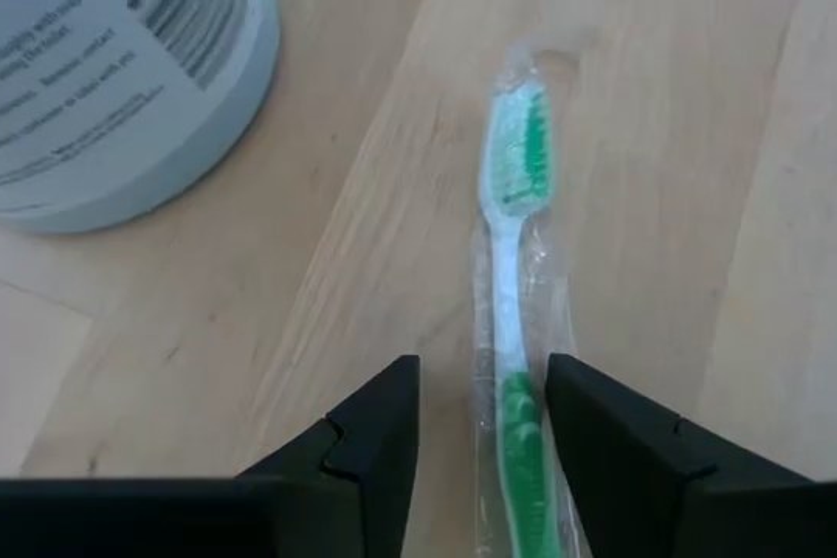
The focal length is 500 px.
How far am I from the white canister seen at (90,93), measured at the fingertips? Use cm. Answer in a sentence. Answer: From the end effector fingertips to the white canister seen at (90,93) it is 9.2 centimetres.
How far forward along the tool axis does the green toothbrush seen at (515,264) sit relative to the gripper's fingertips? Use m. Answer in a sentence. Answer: The green toothbrush seen at (515,264) lies ahead of the gripper tips, along the gripper axis, by 0.007 metres.
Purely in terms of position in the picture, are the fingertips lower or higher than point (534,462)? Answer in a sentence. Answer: In the picture, the fingertips appear higher than point (534,462).
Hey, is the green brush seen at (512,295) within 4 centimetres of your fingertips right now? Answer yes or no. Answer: Yes.
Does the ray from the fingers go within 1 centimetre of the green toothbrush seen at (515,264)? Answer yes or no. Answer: No.
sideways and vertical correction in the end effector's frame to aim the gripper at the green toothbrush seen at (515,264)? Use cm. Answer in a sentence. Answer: The sideways and vertical offset from the gripper's axis to the green toothbrush seen at (515,264) is 0.7 centimetres right and 2.2 centimetres up.
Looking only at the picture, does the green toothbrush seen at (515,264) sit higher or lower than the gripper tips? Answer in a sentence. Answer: The green toothbrush seen at (515,264) is higher in the picture.
